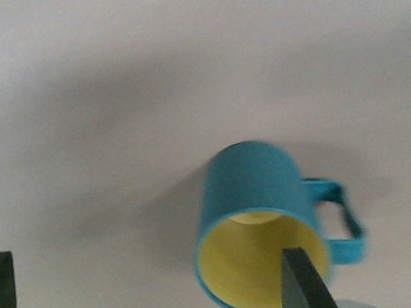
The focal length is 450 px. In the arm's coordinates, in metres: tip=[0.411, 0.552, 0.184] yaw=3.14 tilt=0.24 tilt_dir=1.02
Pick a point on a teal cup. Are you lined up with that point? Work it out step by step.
Teal cup: pixel (261, 225)
Going straight down, the gripper lands at: (192, 97)
Offset right in the picture: about 0.052 m
Offset up in the picture: about -0.089 m
Picture right, in the arm's axes = (cos(yaw), sin(yaw)) = (cos(3.14), sin(3.14)) = (-1.000, 0.002)
Picture up, in the arm's axes = (-sin(yaw), cos(yaw)) = (-0.002, -1.000)
Move = offset right * picture right + offset up * picture up = 0.052 * (-1.000, 0.002) + (-0.089) * (-0.002, -1.000) = (-0.052, 0.089) m
Goal = tip + move = (0.411, 0.552) + (-0.052, 0.089) = (0.359, 0.641) m
Distance to move = sqrt((-0.052)^2 + 0.089^2) = 0.103 m
Lined up (within 0.02 m)? 0.103 >= 0.02, so no
